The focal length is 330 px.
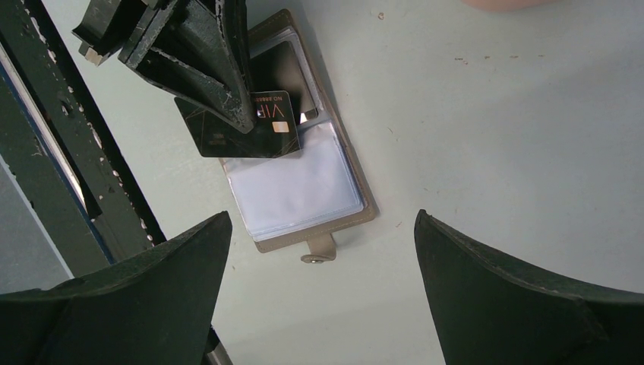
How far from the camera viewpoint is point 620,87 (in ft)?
0.623

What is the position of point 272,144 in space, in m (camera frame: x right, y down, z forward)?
(-0.037, -0.027, 0.232)

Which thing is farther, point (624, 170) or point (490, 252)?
point (624, 170)

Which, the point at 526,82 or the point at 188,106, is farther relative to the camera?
the point at 188,106

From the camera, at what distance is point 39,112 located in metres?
0.302

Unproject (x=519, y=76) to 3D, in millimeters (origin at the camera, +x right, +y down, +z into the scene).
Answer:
(121, -66, 201)

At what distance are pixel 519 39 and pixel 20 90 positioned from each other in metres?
0.410

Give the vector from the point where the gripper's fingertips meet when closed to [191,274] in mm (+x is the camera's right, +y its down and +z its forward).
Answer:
(-41, 12, -46)

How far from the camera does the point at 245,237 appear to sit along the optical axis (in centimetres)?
28.4

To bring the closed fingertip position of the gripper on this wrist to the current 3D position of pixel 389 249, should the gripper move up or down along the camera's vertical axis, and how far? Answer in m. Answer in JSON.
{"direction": "down", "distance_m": 0.035}

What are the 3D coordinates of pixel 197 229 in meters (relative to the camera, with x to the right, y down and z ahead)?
(-0.046, 0.017, 0.117)

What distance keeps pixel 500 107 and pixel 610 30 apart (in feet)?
0.221

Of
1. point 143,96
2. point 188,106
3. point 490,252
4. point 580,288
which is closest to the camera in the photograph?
point 580,288

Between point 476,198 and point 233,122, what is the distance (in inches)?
6.93

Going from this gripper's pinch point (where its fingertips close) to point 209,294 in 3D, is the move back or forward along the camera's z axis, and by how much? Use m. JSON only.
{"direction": "back", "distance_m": 0.030}

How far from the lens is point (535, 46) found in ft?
0.638

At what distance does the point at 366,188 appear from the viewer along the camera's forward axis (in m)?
0.244

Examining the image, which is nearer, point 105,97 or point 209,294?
point 209,294

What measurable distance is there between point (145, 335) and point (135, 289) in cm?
1.3

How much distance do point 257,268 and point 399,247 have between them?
0.126 m

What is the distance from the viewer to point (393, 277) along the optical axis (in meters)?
0.259

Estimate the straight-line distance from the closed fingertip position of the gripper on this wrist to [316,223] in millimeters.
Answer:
101

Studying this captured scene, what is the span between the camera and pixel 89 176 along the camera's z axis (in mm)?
306

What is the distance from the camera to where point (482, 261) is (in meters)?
0.088

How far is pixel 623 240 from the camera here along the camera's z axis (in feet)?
0.696

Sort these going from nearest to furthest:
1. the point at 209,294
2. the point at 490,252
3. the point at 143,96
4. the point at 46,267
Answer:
the point at 490,252 < the point at 209,294 < the point at 143,96 < the point at 46,267
